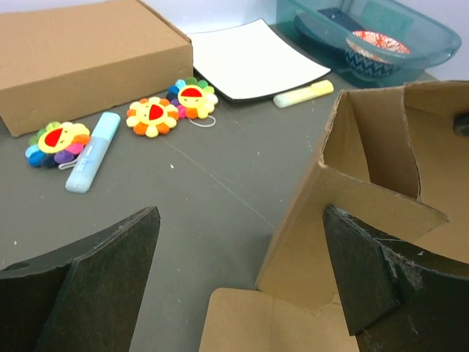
Prompt: A person facing the same way as the camera: which side of the blue marker located at <80, 179> is the orange flower toy located at <152, 116> on for them, left or right?
Response: Right.

Prompt: If the photo were rotated 90 degrees clockwise, would the rainbow flower toy located at <56, 146> appear above or below the orange flower toy located at <152, 116>?
Response: Above.

Prompt: As the wrist camera sees it, which direction, right or left, takes the gripper away from contact with the blue marker located at <80, 179>?
Response: Right.

Prompt: After mirroring the image left-to-right, would the rainbow flower toy located at <56, 146> sit to the left or right of the yellow marker located at <321, 88>?
Response: Right.

Prompt: Relative to the yellow marker located at <321, 88>, does the blue marker located at <80, 179> belong to the foreground or the background of the shot?
Response: The foreground.

Prompt: In top-left-origin pixel coordinates, would checking whether the y of the blue marker located at <80, 179> is below the y of the orange flower toy located at <152, 116> numerically return true?
Response: No.

